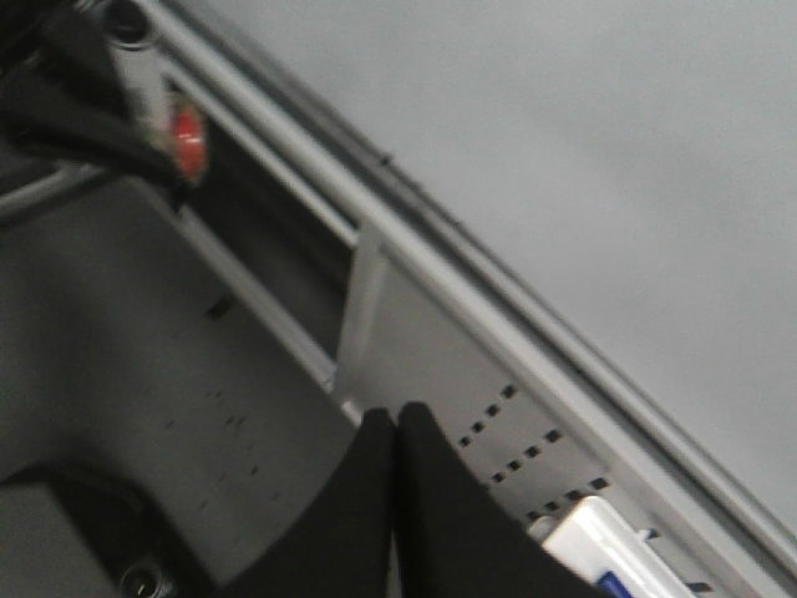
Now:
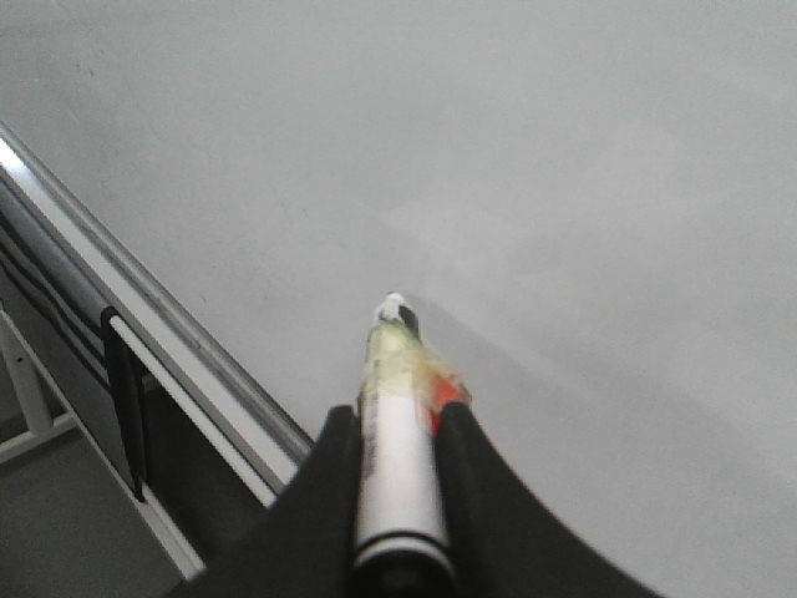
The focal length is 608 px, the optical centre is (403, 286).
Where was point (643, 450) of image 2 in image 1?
[637, 52]
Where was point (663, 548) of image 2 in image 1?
[639, 142]
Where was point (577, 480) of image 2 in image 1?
[579, 94]
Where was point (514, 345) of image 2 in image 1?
out of view
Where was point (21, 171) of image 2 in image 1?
out of view
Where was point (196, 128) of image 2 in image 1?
out of view
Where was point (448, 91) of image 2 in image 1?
out of view
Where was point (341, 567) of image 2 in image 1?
on the gripper
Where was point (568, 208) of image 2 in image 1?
out of view
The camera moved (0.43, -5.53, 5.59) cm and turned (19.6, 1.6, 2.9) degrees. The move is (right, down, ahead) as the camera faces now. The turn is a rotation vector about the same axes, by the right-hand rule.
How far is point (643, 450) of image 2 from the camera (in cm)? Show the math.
Match in image 1: (637, 52)
Lens distortion: small
Corrected for the turn = (637, 52) rotated by (-19.6, -1.6, -2.9) degrees = (596, 262)
Shift in y = 262 - 450 = -188 px
Pixels from centre = 262 - 286 = -24 px
Depth = (focal length * move down - pixels from centre * move ahead) / shift = (608 * (-5.53) - (-24) * 5.59) / (-188) = (-3362.24 - (-134.16)) / (-188) = -3228.08 / (-188) = 17.2 cm
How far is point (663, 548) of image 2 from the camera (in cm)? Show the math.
Match in image 1: (639, 142)
Lens distortion: small
Corrected for the turn = (639, 142) rotated by (-19.6, -1.6, -2.9) degrees = (612, 342)
Shift in y = 342 - 548 = -206 px
Pixels from centre = 342 - 286 = 56 px
Depth = (focal length * move down - pixels from centre * move ahead) / shift = (608 * (-5.53) - 56 * 5.59) / (-206) = (-3362.24 - 313.04) / (-206) = -3675.28 / (-206) = 17.8 cm
